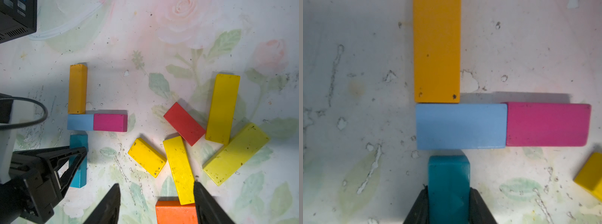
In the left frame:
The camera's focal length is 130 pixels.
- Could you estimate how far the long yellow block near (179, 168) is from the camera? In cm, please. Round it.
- roughly 18 cm
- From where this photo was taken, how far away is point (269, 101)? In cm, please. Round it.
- roughly 17 cm
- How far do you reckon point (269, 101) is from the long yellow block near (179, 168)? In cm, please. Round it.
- roughly 15 cm
